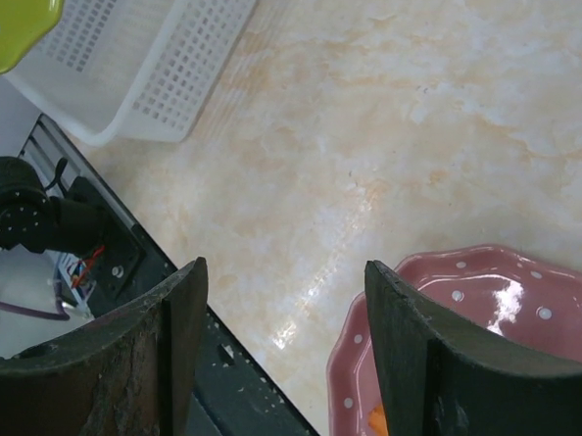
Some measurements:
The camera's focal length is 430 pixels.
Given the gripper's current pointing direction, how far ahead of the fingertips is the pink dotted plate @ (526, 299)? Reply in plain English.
Along where the gripper points, the separation between its tips and the pink dotted plate @ (526, 299) is 42 mm.
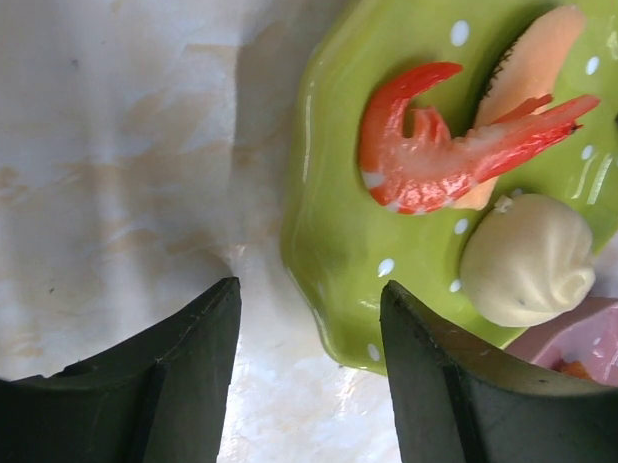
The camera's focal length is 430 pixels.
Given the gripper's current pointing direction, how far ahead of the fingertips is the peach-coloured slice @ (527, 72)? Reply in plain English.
Along where the gripper points, the separation between its tips and the peach-coloured slice @ (527, 72) is 55 mm.
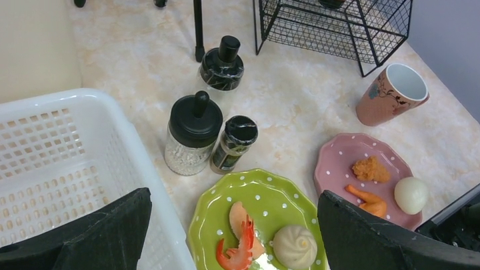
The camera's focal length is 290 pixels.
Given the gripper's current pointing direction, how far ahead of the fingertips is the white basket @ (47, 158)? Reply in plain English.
Along where the gripper points, the separation between its tips and the white basket @ (47, 158) is 145 mm.
